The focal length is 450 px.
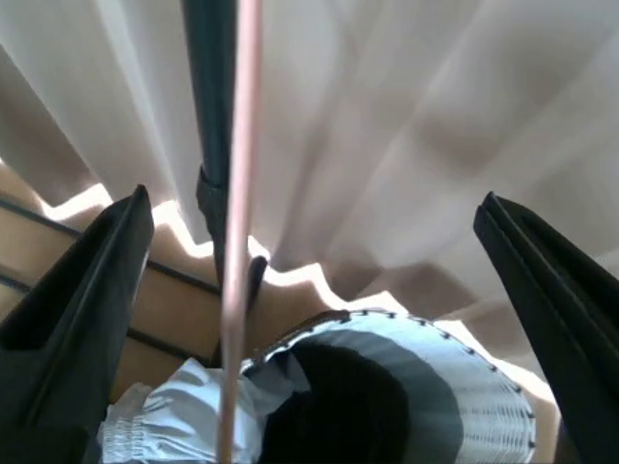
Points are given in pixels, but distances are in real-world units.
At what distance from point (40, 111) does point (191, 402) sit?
1.962 ft

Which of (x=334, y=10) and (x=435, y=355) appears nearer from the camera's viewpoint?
(x=334, y=10)

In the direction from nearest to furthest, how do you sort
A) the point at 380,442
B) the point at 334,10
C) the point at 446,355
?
the point at 334,10 < the point at 446,355 < the point at 380,442

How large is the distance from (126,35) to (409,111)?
0.308 meters

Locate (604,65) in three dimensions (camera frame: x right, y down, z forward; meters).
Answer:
(0.233, -0.132, 0.365)

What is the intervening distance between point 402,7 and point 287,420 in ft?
2.886

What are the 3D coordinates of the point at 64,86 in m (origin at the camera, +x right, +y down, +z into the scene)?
(-0.348, -0.207, 0.616)

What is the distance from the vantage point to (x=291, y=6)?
378mm

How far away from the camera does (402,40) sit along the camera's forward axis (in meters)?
0.383

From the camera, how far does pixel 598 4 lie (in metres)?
0.317

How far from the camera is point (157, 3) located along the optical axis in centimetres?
43.4

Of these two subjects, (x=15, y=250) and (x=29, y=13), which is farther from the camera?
(x=15, y=250)

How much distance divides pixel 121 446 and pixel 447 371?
512mm

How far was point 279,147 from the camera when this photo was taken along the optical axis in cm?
58.8

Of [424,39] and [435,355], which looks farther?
[435,355]

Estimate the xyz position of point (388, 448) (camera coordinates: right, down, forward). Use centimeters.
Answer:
(16.3, 44.7, 93.9)

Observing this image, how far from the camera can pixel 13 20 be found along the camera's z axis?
1.634 feet

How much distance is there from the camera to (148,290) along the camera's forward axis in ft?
3.307

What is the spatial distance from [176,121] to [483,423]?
657mm

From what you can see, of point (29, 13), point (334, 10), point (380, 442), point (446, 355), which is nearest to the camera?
point (334, 10)

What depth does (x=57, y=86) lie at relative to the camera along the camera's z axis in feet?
2.031

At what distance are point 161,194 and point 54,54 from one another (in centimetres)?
44.4

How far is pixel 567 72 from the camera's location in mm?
377
